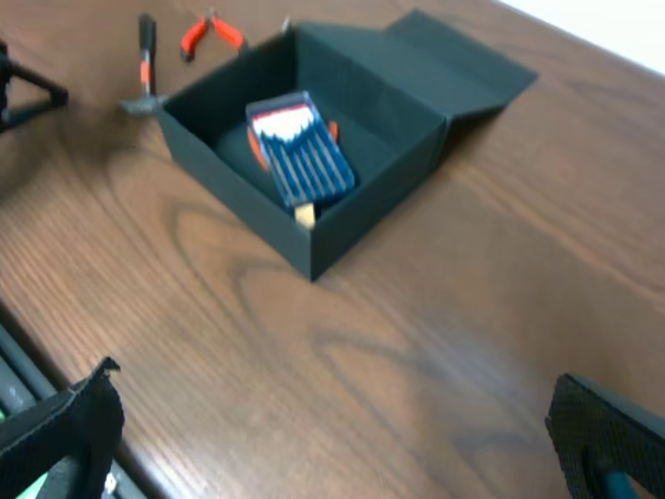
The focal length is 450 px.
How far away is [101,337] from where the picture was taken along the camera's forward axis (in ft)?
1.201

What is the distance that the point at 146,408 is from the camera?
0.340m

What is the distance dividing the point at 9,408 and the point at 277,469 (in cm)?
19.9

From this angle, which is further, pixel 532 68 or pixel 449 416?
pixel 532 68

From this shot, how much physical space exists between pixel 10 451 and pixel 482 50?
0.652 meters

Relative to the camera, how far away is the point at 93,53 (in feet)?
1.799

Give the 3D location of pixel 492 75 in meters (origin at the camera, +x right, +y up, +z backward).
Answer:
(0.202, 0.220, -0.566)

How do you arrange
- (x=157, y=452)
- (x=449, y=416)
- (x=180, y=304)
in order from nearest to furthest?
(x=157, y=452) < (x=449, y=416) < (x=180, y=304)

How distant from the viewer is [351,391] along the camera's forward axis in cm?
35.4

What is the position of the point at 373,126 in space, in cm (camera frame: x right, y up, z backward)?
(4.4, 13.2, -48.4)

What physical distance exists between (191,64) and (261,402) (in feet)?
1.366

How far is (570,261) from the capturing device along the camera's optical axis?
42.8 cm

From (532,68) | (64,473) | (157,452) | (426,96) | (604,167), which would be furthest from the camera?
(532,68)

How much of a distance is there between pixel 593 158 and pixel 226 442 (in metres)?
0.475

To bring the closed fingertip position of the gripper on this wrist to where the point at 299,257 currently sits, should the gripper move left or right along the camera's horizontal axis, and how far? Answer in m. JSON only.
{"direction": "left", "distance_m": 0.027}

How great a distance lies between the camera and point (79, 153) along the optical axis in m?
0.465

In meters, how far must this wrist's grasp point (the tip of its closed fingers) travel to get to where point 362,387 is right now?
0.273

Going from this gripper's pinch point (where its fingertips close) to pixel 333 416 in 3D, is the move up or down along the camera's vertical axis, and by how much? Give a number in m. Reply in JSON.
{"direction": "down", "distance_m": 0.093}

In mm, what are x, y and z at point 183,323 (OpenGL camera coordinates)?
(-125, -62, -376)

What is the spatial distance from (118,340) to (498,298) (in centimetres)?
32.7

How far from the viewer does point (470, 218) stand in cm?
44.9

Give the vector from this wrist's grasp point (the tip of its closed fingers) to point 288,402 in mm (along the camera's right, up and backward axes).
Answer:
(-33, -84, -252)

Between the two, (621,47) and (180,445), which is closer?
(180,445)

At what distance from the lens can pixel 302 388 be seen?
354 millimetres

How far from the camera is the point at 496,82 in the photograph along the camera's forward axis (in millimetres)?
560

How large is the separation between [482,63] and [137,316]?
0.508m

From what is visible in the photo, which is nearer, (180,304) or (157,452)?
(157,452)
